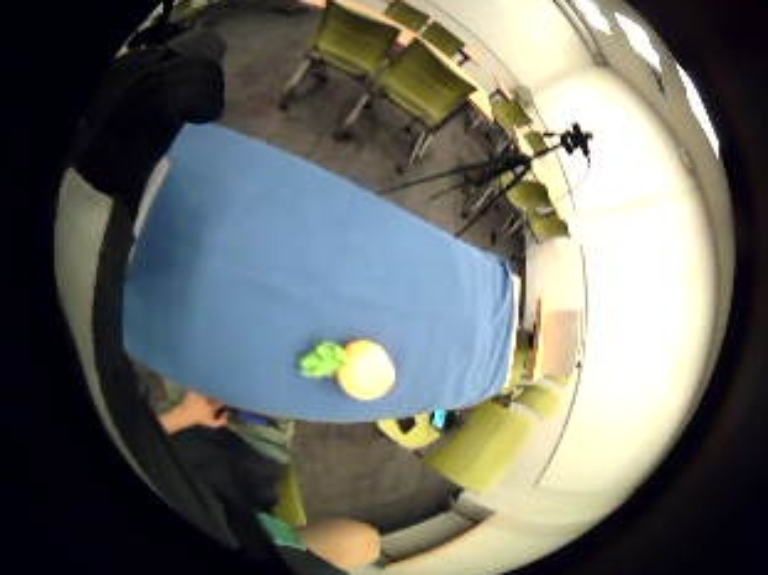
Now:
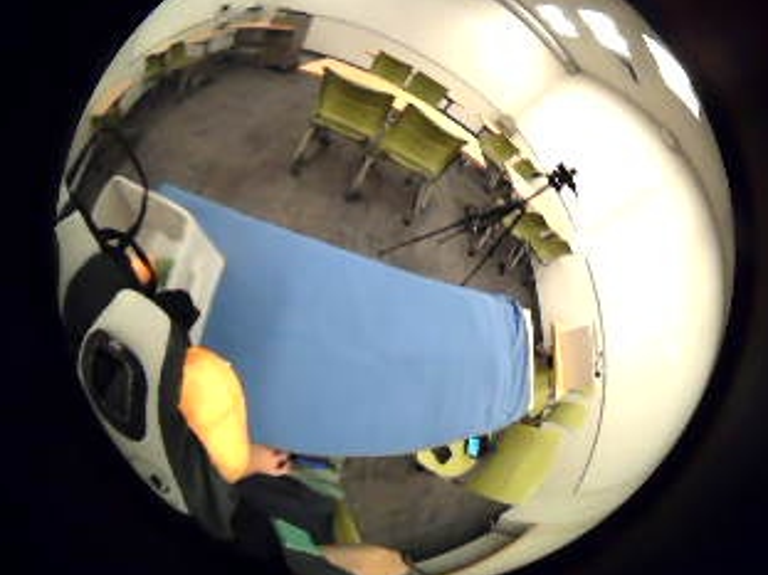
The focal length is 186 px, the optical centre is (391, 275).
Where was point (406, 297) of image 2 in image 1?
[373, 227]
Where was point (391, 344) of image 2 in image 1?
[346, 281]
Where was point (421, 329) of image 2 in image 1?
[387, 269]
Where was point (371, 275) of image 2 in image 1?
[332, 193]
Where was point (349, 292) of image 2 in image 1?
[299, 210]
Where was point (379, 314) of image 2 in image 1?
[334, 242]
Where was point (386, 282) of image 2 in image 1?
[350, 205]
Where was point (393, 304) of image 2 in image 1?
[356, 233]
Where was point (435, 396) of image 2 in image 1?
[397, 354]
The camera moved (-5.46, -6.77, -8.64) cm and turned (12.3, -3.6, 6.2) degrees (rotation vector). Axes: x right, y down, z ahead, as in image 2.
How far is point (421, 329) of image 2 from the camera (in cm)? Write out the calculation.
In image 1: (387, 269)
Lens distortion: small
Corrected for the turn = (387, 269) rotated by (-12.3, 3.6, -6.2) degrees = (400, 309)
Parallax in x = 400 − 421 = -21 px
Pixels from centre = 400 − 391 = 9 px
Depth = (focal length × move right − pixels from centre × move ahead) / parallax = (186 × (-5.46) − 9 × (-8.64)) / (-21) = (-1015.56 − (-77.76)) / (-21) = -937.8 / (-21) = 44.7 cm
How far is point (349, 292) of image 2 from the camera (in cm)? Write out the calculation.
In image 1: (299, 210)
Lens distortion: too large to triangulate
Depth ≈ 40.1 cm
